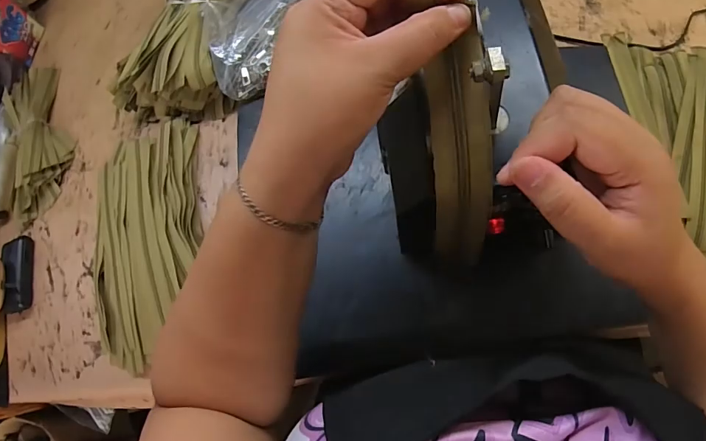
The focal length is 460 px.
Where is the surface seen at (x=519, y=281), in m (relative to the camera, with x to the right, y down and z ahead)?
(0.142, 0.051, 0.367)

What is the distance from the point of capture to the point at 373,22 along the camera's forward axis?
22.9 cm

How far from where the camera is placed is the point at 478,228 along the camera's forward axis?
27.2cm

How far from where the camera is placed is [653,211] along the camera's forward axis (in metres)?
0.177

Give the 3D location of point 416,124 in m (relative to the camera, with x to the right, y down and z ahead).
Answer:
(0.036, -0.058, 0.266)

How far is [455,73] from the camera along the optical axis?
228 mm

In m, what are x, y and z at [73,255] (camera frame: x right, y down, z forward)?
(-0.385, 0.026, 0.532)

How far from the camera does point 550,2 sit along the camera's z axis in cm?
46.6

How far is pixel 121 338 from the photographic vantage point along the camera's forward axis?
47.1cm

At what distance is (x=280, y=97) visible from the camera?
209mm

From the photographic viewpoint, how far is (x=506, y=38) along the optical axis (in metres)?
0.271

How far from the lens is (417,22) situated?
0.198 metres
